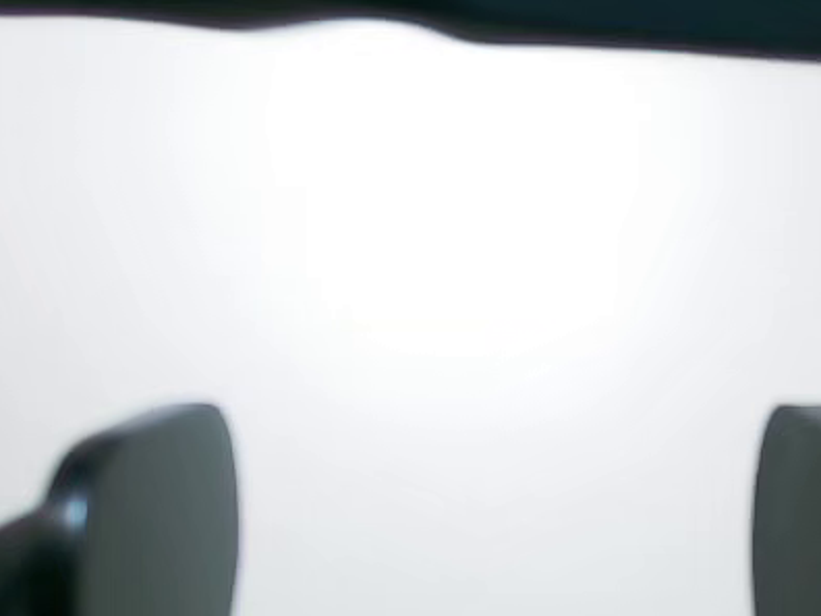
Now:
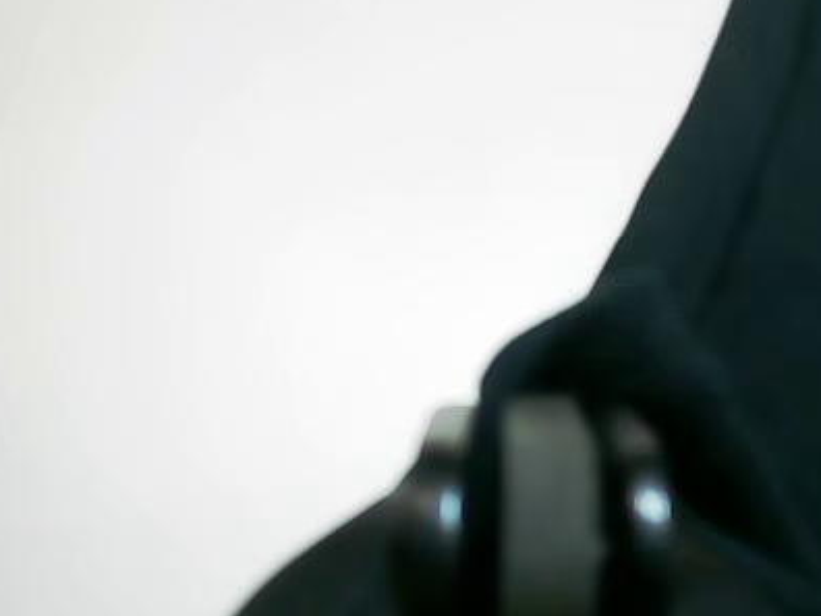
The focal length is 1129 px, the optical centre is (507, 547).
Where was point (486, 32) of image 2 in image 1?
out of view
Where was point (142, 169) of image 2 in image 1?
out of view
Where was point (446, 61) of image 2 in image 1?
out of view
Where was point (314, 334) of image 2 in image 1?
out of view
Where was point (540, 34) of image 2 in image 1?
out of view
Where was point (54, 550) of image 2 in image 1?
out of view
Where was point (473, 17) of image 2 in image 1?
out of view
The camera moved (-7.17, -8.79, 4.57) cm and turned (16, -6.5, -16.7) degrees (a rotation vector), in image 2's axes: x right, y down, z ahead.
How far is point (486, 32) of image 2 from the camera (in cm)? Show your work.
Same point in image 1: out of view, so can't triangulate
Estimated depth ~ 26.0 cm
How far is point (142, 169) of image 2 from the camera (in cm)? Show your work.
Same point in image 1: out of view, so can't triangulate
Estimated depth ~ 24.1 cm
